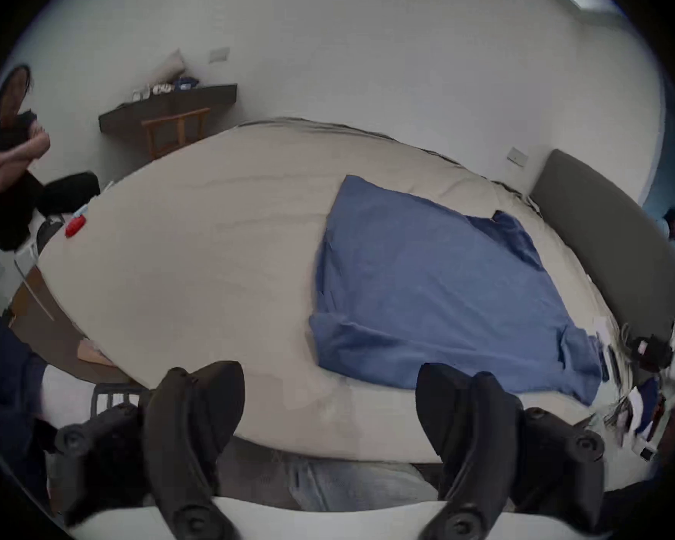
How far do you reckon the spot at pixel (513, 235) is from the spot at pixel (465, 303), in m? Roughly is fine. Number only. 0.35
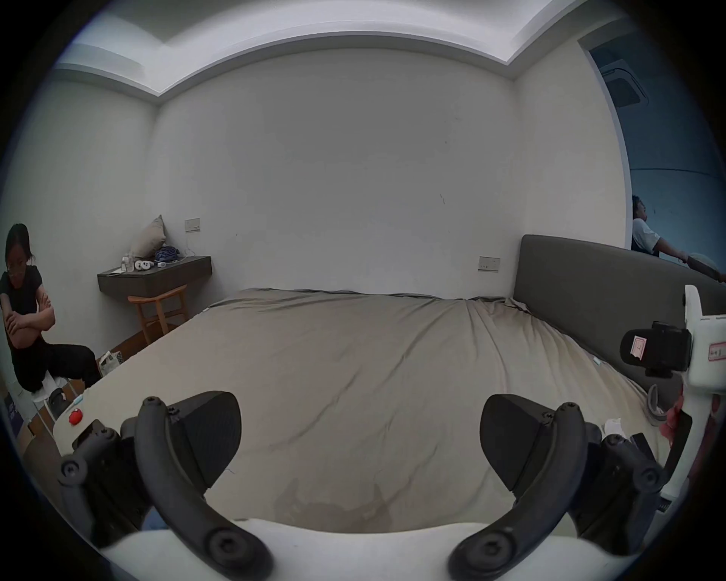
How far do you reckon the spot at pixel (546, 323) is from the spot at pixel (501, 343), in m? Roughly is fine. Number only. 0.52
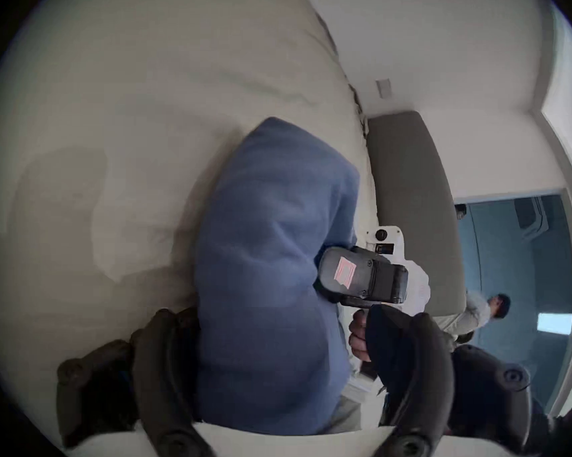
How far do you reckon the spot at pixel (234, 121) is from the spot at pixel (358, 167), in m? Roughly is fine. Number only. 0.61
